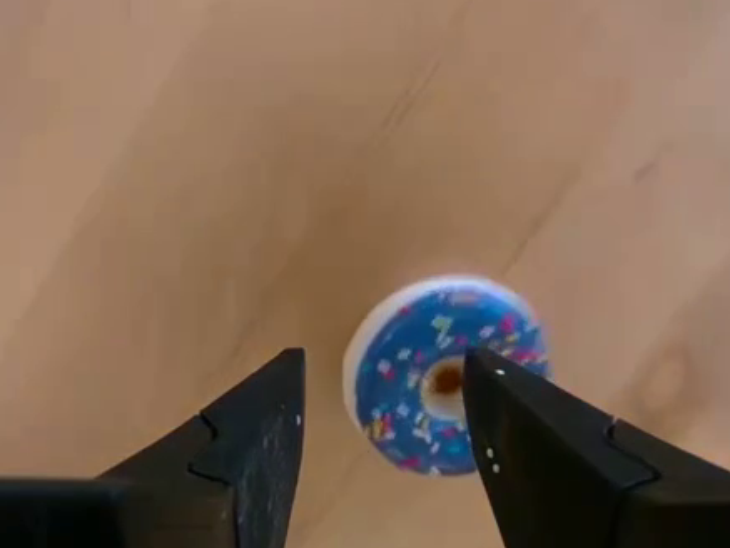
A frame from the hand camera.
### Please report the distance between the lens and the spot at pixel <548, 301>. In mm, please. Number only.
153

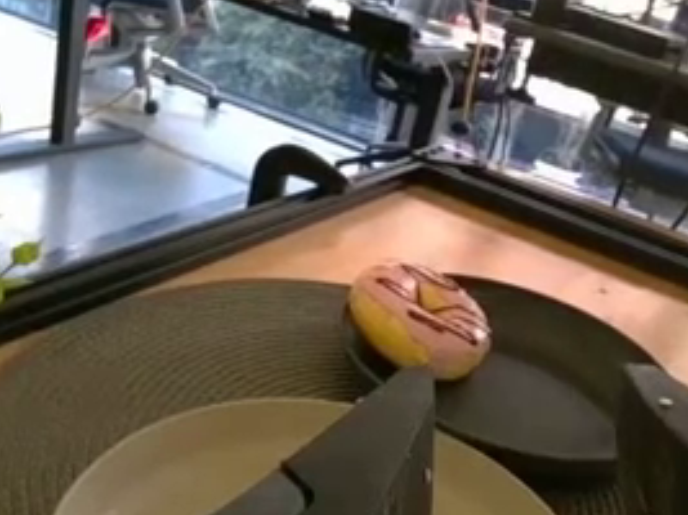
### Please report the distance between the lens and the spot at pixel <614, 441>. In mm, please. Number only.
441

